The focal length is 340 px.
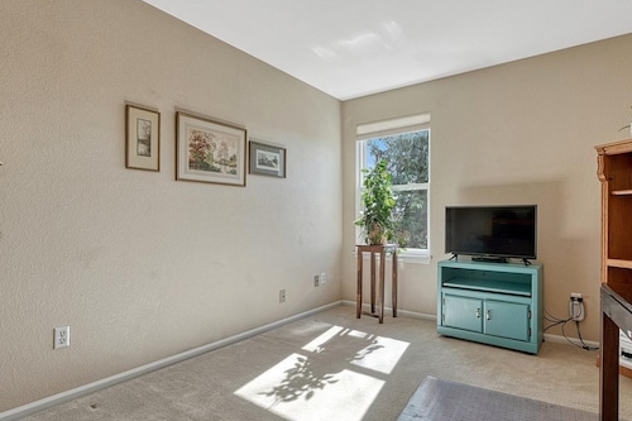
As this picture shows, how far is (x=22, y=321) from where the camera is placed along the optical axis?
6.47ft

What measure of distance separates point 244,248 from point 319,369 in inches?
50.0

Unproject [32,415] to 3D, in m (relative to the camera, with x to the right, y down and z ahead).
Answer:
(-1.54, 1.12, 1.96)

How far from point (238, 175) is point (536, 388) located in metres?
2.76

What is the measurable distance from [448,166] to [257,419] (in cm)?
288

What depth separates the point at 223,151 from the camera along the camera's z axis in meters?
2.98

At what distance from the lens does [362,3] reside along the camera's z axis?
2364 millimetres

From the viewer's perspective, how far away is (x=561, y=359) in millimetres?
2471

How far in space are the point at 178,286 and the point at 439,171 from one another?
8.94ft

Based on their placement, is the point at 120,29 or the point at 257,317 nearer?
the point at 120,29

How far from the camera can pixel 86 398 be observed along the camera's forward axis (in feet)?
6.97

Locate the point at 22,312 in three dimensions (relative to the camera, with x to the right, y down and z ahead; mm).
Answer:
(-1589, 561, 1975)

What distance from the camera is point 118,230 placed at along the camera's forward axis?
2362 millimetres

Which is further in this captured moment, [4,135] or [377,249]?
[377,249]

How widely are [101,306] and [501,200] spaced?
336cm

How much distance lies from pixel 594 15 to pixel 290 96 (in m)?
2.65

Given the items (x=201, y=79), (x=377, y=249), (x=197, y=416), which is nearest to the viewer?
(x=197, y=416)

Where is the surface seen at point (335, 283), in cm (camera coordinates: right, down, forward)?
(26, 92, 422)

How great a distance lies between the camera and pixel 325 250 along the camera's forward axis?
406 centimetres

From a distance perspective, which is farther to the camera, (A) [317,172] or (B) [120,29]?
(A) [317,172]

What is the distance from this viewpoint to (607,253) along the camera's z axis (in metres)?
2.30

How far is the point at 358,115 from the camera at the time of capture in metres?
4.22

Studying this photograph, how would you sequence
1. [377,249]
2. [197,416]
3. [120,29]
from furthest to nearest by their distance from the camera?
[377,249] → [120,29] → [197,416]
